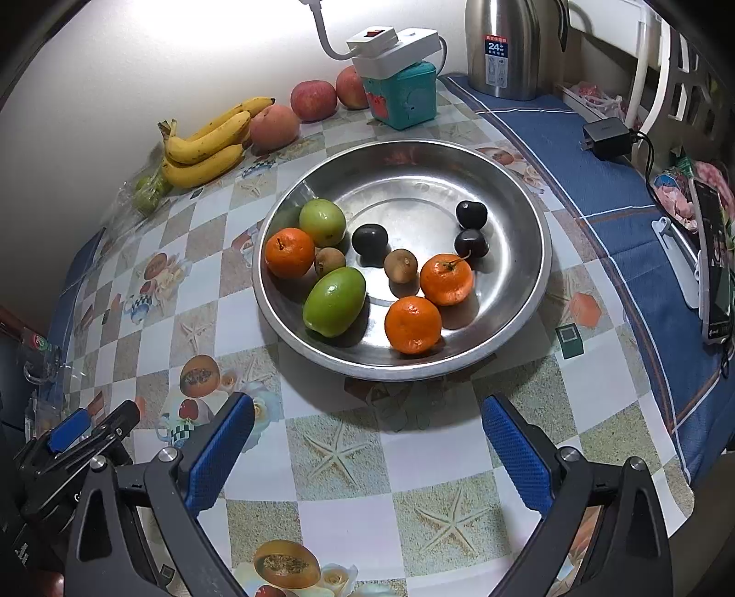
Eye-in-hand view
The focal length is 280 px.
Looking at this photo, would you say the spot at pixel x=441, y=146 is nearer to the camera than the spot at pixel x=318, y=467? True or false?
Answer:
False.
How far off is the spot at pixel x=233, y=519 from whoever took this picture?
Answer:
Close to 6.3 inches.
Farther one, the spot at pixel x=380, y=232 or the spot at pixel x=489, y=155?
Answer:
Farther: the spot at pixel x=489, y=155
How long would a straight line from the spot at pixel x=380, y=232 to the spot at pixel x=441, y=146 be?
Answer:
Around 4.7 inches.
